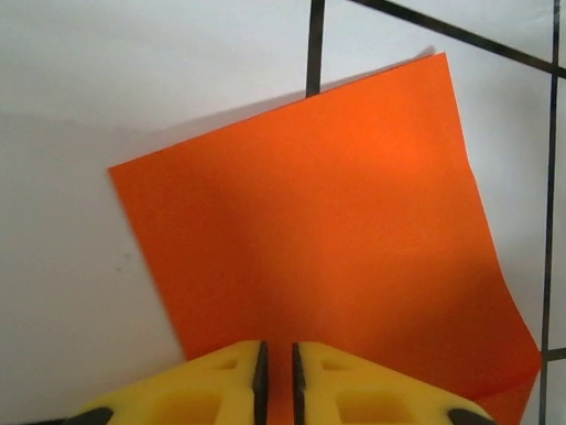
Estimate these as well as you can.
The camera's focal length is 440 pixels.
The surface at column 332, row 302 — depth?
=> Looks like 0.108 meters.
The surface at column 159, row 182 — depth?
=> Looks like 0.087 meters.
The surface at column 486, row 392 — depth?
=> Looks like 0.134 meters.
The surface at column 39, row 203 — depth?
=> Looks like 0.077 meters.
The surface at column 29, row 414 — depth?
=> Looks like 0.077 meters.
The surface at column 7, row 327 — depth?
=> Looks like 0.075 meters.
